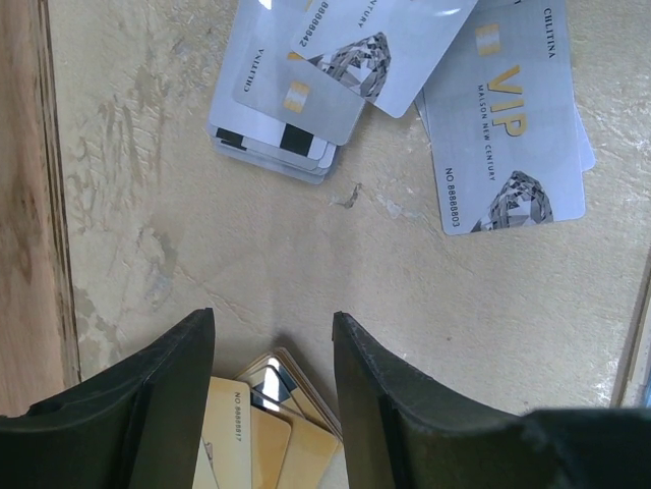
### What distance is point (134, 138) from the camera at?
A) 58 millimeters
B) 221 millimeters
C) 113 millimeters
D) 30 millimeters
B)

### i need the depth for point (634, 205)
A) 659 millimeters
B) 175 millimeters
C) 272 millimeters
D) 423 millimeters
B)

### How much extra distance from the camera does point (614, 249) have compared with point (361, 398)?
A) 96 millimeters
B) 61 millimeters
A)

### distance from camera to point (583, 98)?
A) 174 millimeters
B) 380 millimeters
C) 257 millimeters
A)

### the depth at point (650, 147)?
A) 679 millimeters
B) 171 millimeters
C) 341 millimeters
B)

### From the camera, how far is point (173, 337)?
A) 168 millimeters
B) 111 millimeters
B)

